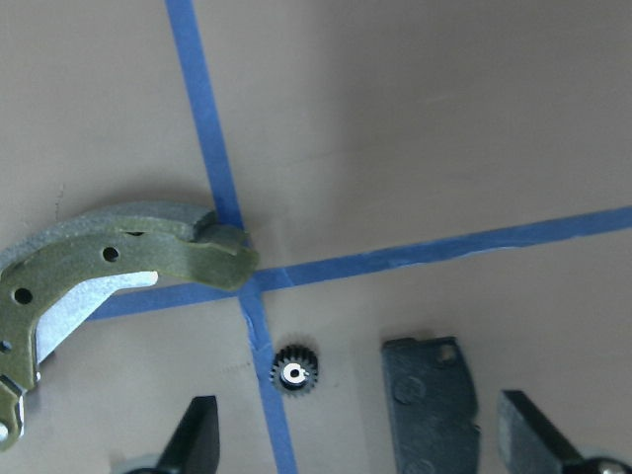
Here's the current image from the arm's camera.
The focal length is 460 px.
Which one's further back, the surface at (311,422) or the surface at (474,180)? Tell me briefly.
The surface at (311,422) is more distant.
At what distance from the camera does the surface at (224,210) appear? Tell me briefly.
Maybe 196 mm.
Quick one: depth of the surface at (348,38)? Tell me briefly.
Roughly 178 mm.
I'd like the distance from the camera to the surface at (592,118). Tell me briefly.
The depth is 187 mm.
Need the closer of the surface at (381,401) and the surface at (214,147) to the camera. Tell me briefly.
The surface at (214,147), by the look of it.
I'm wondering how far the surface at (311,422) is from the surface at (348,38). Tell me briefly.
Estimated: 174 mm.
